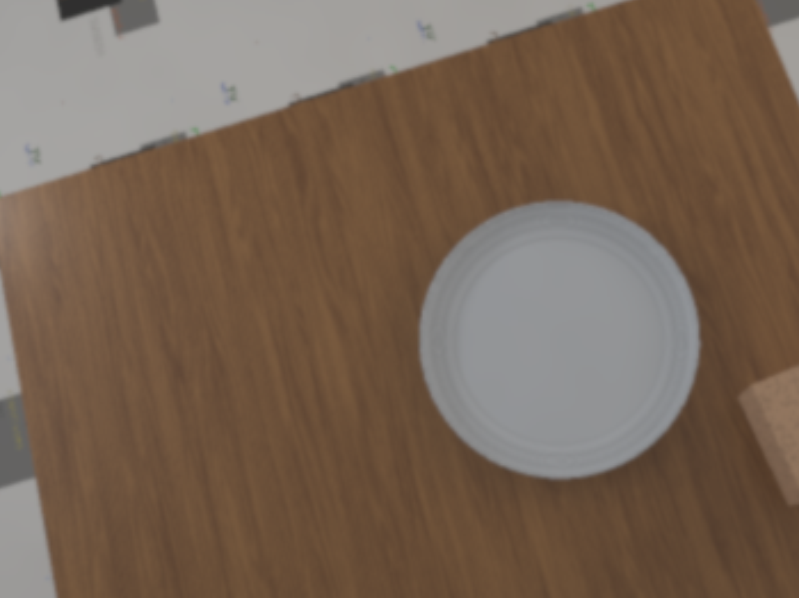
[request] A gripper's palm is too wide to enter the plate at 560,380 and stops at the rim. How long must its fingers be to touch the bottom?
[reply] 2.0cm
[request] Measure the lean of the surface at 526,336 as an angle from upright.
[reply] 90 deg
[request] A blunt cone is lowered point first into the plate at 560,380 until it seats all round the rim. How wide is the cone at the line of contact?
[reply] 27.5cm
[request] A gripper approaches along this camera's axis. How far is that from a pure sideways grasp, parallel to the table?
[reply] 75 deg
